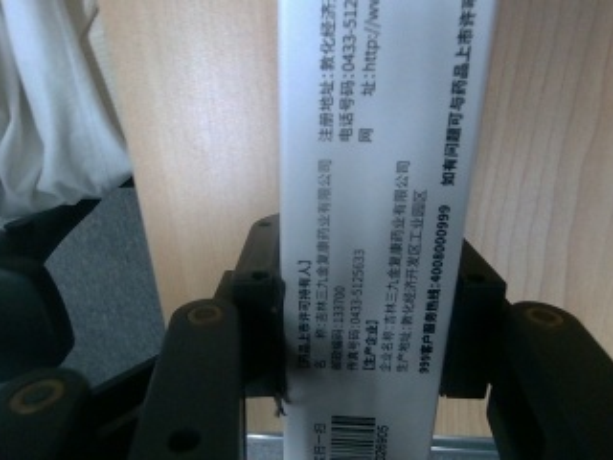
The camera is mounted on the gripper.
- Which is the far one, point 253,173 or point 328,426? Reply in plain English.
- The farther one is point 253,173.
- is point 311,299 nearer to camera compared to point 462,416
- yes
- Range to point 495,296 (inches)? Reply in plain English.
- The camera is 2.9 inches from point 495,296.
- How far into the scene is point 127,311, counting from the camera (inches)? Reply in plain English.
- It's about 39.5 inches away.
- I'd like the distance from the camera to point 485,284. I need it in inches. Reply in plain English.
- 3.0 inches, roughly.
- Checking: how far is point 328,426 from point 462,416 (inches)? Reply in plain English.
- 9.5 inches
